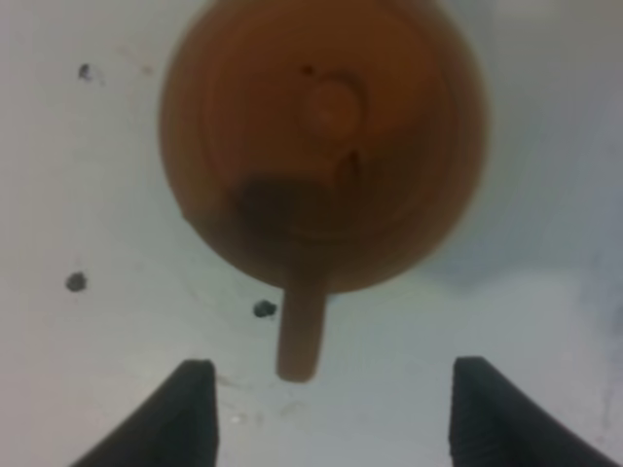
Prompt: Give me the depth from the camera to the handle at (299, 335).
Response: About 20.8 cm.

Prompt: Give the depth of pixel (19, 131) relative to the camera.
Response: About 19.9 cm.

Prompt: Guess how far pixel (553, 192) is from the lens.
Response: About 20.8 cm.

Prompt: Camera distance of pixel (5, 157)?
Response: About 20.0 cm.

